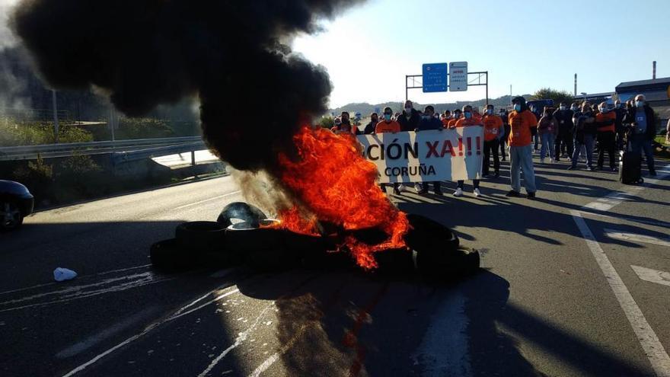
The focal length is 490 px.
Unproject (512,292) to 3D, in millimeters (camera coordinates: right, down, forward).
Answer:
(1753, 1029, 4875)

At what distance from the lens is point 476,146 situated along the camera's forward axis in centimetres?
1111

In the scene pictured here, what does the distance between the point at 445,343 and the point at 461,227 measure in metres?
4.46

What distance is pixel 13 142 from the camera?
21516 millimetres

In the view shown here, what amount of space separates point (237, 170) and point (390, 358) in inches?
163

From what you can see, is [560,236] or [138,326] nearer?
[138,326]

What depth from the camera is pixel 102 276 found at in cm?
586

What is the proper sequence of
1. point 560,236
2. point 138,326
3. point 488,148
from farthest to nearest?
point 488,148 > point 560,236 > point 138,326

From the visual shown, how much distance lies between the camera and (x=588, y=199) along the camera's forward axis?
34.1 feet

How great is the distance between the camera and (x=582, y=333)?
389 centimetres

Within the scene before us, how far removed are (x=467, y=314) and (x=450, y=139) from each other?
738 cm

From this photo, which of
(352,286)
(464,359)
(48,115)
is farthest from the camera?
(48,115)

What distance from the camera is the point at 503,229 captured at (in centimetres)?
781

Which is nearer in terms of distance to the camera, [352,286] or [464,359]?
[464,359]

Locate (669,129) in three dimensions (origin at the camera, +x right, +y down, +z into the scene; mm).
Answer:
(8154, -1429, 12047)

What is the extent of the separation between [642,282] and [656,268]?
2.16 feet

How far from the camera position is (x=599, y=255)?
6195mm

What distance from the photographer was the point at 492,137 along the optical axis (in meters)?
14.0

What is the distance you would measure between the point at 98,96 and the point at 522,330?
635 cm

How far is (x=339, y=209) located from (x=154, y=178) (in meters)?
13.1

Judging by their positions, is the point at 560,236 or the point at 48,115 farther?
the point at 48,115

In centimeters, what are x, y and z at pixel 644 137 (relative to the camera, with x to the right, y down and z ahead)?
(794, -131, 1268)

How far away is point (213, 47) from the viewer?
240 inches
